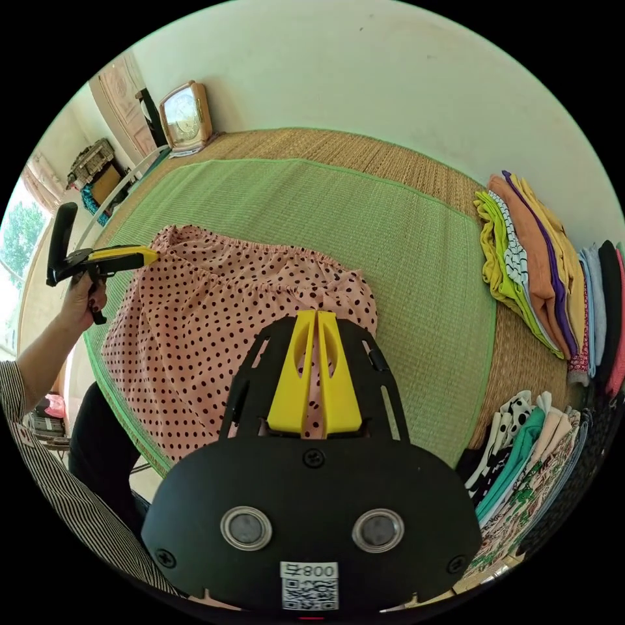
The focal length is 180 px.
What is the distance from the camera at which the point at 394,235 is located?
278mm

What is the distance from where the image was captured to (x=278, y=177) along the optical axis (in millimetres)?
349

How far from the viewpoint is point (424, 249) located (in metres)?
0.270

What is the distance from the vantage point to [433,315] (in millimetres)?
235

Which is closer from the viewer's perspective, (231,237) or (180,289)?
(180,289)

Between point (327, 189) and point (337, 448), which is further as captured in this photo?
point (327, 189)

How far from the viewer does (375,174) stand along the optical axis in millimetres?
336

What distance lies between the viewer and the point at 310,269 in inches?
9.84

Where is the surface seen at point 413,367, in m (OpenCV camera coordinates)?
(0.131, 0.065, 0.217)

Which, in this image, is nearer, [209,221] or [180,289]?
[180,289]

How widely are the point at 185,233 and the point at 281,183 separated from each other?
0.232 m

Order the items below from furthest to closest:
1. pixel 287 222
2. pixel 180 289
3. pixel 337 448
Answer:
pixel 287 222
pixel 180 289
pixel 337 448

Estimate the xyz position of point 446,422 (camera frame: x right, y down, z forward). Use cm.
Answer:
(18.1, 14.3, 18.7)

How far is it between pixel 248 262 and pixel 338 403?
256 mm

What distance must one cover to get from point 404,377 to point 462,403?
105 millimetres

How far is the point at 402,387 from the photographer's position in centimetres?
21.1

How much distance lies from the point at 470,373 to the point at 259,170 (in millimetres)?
612

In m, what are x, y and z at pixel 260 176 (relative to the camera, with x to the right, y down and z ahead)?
(-0.132, -0.345, 0.360)

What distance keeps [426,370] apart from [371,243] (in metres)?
0.211

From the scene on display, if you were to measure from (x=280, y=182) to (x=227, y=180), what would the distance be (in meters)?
0.169

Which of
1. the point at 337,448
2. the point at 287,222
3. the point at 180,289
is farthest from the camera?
the point at 287,222

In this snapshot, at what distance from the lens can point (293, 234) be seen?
29.6 cm

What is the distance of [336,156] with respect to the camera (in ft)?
1.188
